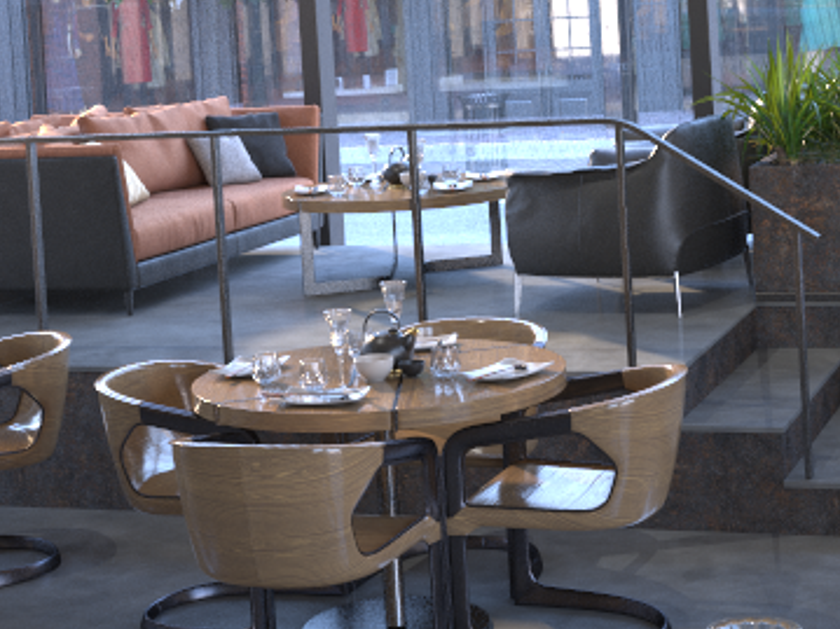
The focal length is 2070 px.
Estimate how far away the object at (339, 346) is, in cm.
583.2
